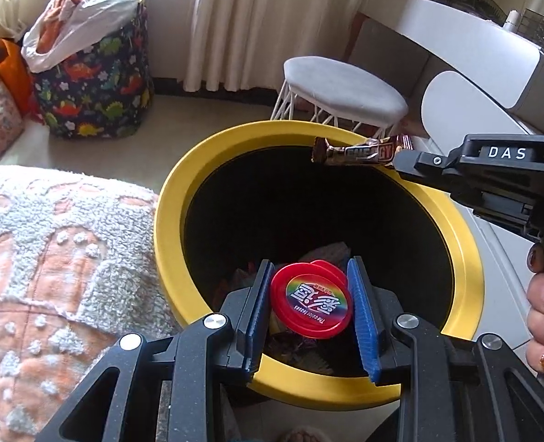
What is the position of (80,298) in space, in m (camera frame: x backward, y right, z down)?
(-0.151, -0.128, 0.052)

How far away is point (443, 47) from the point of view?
476mm

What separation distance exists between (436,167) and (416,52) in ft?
4.175

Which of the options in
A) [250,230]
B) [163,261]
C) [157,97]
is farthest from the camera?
[157,97]

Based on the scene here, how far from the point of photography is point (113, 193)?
0.224 meters

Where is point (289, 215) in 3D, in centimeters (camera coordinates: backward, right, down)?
(-33.3, 2.1, -0.7)

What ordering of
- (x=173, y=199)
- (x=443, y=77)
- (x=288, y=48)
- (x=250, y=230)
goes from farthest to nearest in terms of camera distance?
1. (x=288, y=48)
2. (x=443, y=77)
3. (x=250, y=230)
4. (x=173, y=199)

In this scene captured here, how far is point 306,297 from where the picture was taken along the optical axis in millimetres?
107

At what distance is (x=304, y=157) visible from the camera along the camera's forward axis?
29.4cm

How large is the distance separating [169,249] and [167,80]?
4.138 feet

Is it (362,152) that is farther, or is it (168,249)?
(362,152)

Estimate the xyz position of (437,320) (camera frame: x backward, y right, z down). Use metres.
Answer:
(-0.192, 0.131, 0.085)

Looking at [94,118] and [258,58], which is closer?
[94,118]

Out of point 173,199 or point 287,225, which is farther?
point 287,225

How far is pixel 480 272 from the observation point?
0.602 feet

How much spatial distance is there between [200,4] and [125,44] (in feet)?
1.001

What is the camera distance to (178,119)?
1.112 metres

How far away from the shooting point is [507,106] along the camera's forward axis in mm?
327

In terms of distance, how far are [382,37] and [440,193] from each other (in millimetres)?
1101

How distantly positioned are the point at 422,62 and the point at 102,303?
145.2 cm

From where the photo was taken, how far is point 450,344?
0.067 m

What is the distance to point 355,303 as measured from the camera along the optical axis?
0.321 feet

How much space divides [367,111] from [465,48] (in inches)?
10.81
